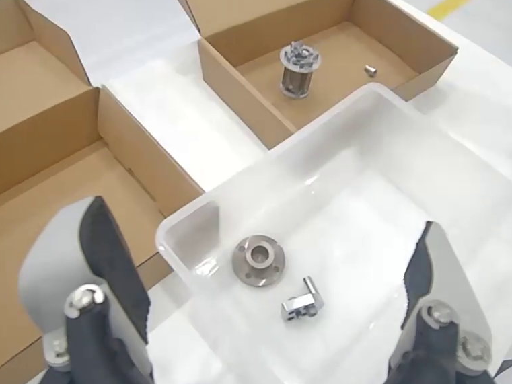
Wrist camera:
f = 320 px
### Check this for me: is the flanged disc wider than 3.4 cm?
Yes

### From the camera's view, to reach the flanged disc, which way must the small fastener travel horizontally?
left

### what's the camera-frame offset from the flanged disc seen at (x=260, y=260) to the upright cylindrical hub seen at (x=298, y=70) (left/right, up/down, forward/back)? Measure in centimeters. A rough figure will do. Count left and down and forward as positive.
(-5, -24, 8)

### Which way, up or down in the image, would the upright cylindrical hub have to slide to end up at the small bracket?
down

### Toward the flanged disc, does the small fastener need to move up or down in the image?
down

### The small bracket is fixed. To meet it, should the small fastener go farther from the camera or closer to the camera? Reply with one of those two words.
closer

